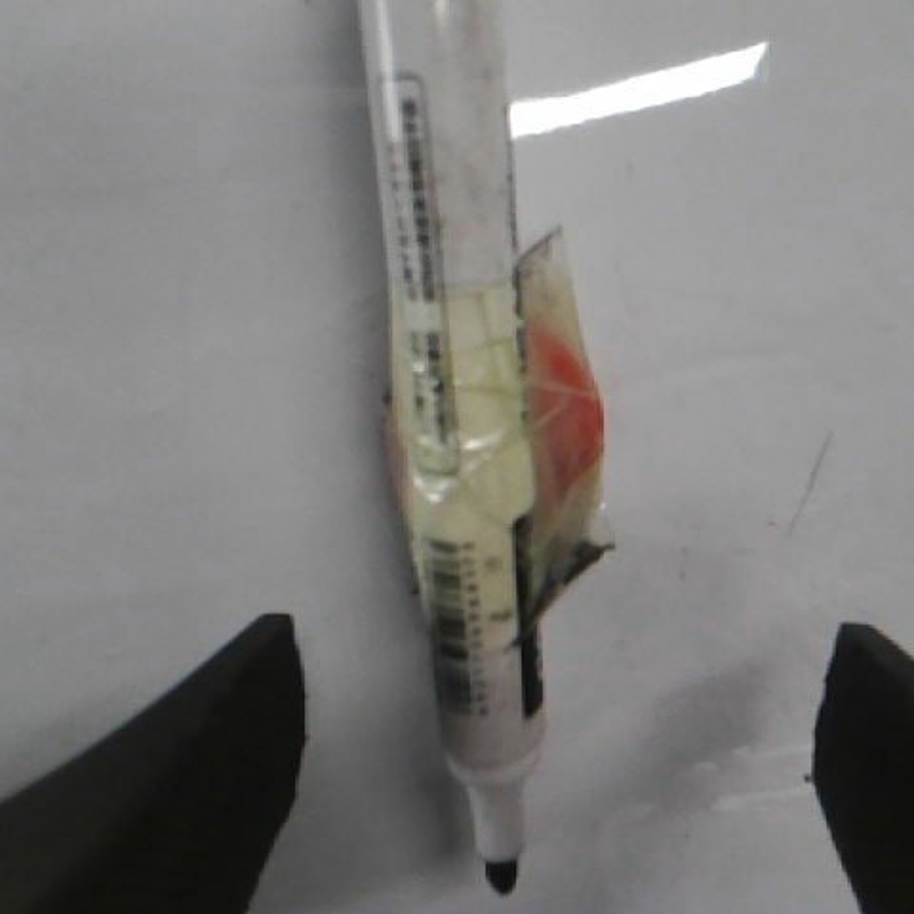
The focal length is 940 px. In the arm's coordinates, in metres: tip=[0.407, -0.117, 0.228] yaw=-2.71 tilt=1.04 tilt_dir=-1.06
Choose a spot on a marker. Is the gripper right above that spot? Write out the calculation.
Marker: at (452, 476)
Spot straight below the gripper: (591, 817)
Gap right in the picture ≈ -0.011 m
Gap up in the picture ≈ 0.016 m
Picture right, in the arm's axes = (cos(yaw), sin(yaw)) = (cos(-2.71), sin(-2.71)) = (-0.908, -0.418)
Picture up, in the arm's axes = (-sin(yaw), cos(yaw)) = (0.418, -0.908)
Move = gap right × picture right + gap up × picture up = -0.011 × (-0.908, -0.418) + 0.016 × (0.418, -0.908) = (0.017, -0.010) m
Target = tip + move = (0.407, -0.117) + (0.017, -0.010) = (0.424, -0.127) m
Distance to move = √(0.017² + (-0.010)²) = 0.01972 m
Lined up (within 0.02 m)? 0.01972 < 0.02, so yes
